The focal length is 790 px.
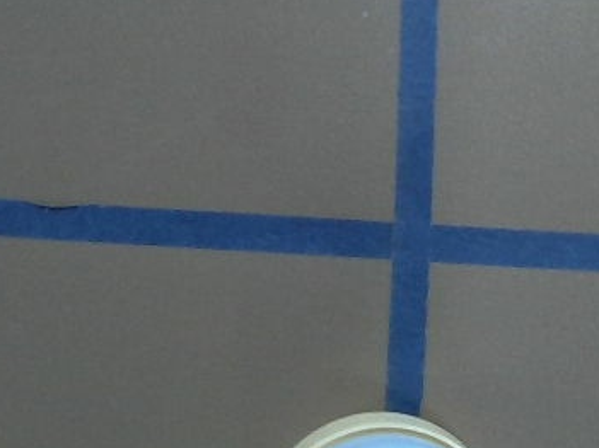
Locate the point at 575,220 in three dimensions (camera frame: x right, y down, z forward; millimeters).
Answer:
(72, -1, 208)

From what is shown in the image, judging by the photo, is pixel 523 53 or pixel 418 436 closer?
pixel 418 436

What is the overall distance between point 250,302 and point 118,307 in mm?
34

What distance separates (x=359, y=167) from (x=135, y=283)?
65 millimetres

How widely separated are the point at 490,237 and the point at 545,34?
0.056 m

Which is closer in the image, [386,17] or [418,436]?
[418,436]

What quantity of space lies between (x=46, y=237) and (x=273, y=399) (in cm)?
7.2

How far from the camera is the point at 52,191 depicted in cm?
20.4

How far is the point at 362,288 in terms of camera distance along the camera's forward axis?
20.5cm

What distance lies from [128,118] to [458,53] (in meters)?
0.088

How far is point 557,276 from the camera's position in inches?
8.15

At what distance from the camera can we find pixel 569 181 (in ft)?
0.684

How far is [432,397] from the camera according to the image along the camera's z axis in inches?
8.04

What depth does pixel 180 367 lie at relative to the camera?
0.203 metres

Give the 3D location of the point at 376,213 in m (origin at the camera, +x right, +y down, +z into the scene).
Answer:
(0.020, -0.003, 0.207)

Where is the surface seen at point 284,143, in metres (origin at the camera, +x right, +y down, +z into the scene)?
(-0.004, -0.021, 0.207)

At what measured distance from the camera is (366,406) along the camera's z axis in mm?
204

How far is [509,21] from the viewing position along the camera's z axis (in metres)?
0.210

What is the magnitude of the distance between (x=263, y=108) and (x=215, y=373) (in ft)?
0.231

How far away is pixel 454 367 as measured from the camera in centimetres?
20.5
